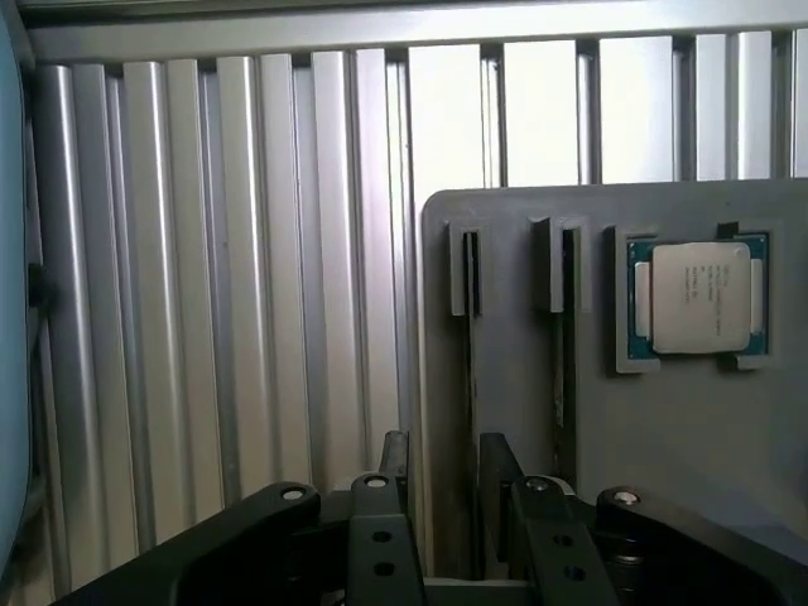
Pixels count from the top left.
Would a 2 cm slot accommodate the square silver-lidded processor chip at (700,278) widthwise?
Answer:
no
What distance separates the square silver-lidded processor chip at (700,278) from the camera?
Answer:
Estimated at 18.9 cm.
